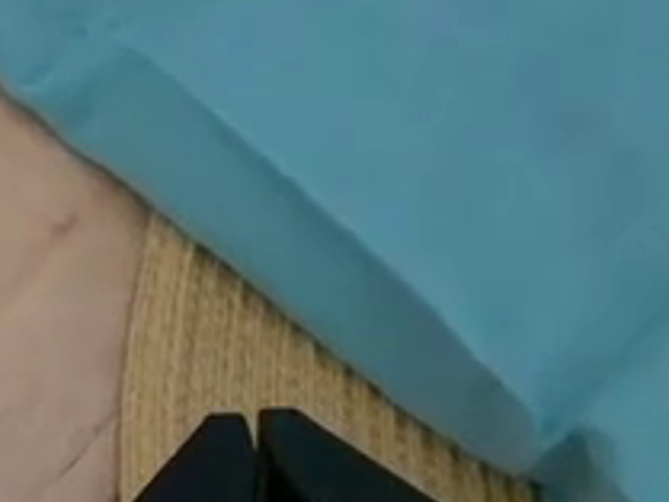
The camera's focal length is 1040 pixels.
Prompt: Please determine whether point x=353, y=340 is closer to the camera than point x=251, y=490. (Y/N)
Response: N.

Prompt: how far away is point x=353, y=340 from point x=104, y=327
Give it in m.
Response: 0.047 meters.

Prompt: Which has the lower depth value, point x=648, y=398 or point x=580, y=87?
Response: Point x=648, y=398.

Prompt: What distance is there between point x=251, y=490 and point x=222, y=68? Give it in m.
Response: 0.137 meters.

